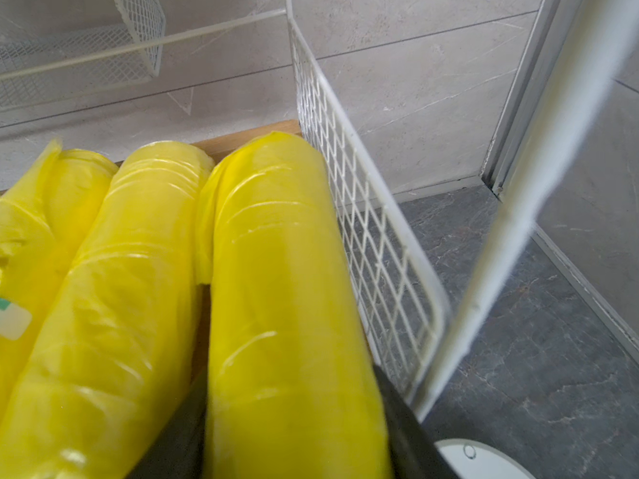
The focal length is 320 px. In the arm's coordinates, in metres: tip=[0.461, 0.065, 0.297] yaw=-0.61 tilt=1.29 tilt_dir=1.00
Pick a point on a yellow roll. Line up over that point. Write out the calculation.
Yellow roll: at (100, 390)
Going straight down, the gripper lands at: (298, 377)
Gap right in the image ≈ -0.051 m
Gap up in the image ≈ -0.006 m
Image right, in the arm's axes = (cos(yaw), sin(yaw)) = (cos(-0.61), sin(-0.61)) = (0.820, -0.573)
Image up, in the arm's axes = (-sin(yaw), cos(yaw)) = (0.573, 0.820)
Move = gap right · image right + gap up · image up = -0.051 · (0.820, -0.573) + (-0.006) · (0.573, 0.820) = (-0.045, 0.024) m
Goal = tip + move = (0.461, 0.065) + (-0.045, 0.024) = (0.416, 0.089) m
Distance to move = √((-0.045)² + 0.024²) = 0.051 m
Lined up to begin with (within 0.02 m)? 0.051 ≥ 0.02, so no
